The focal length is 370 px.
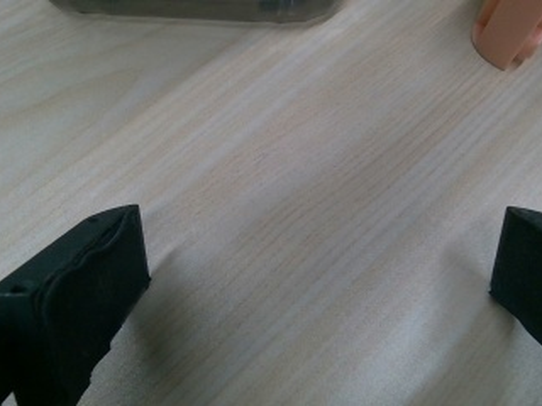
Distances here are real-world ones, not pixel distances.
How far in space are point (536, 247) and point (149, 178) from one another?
0.10 metres

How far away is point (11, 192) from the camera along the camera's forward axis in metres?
0.12

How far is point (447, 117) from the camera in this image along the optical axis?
4.77 inches

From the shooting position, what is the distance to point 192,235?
0.11 metres

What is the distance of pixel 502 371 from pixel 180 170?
10.4 cm

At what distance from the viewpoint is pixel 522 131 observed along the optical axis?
0.387ft

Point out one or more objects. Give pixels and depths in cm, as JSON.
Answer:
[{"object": "peach brick", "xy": [515, 29], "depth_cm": 11.9}]

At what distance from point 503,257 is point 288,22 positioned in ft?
0.37

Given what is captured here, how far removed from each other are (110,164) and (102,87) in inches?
1.33

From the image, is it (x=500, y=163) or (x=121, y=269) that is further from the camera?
(x=500, y=163)

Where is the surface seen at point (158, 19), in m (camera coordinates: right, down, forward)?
(-0.044, -0.073, 0.147)

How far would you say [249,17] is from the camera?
14.4 cm

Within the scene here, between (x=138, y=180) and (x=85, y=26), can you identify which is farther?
(x=85, y=26)

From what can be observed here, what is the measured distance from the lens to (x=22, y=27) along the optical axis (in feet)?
0.48

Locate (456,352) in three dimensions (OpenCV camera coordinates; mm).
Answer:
(47, 38, 91)

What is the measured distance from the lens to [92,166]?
0.12 metres

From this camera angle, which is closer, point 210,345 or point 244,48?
point 210,345

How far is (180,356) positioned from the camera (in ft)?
0.31
